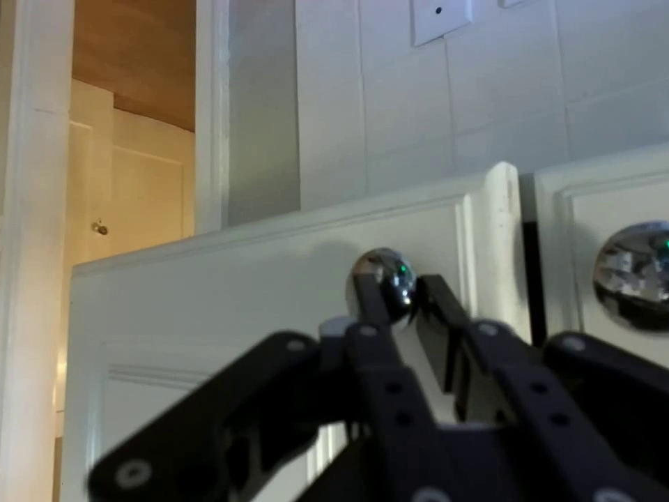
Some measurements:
Q: Which is more close to camera, the surface at (261, 377) or the surface at (355, 268)?
A: It's the surface at (261, 377).
Q: Is the surface at (99, 37) or the surface at (138, 104) the nearer one?
A: It looks like the surface at (99, 37) is nearer.
Q: Say whether the surface at (400, 48) sits closer to the lens than the knob located at (389, 265) does. (Use "missing" if it's out of view.)
A: no
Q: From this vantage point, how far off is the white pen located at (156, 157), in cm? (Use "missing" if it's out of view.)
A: missing
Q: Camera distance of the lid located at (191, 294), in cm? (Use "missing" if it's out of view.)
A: missing
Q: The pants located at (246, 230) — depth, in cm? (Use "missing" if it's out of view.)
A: missing
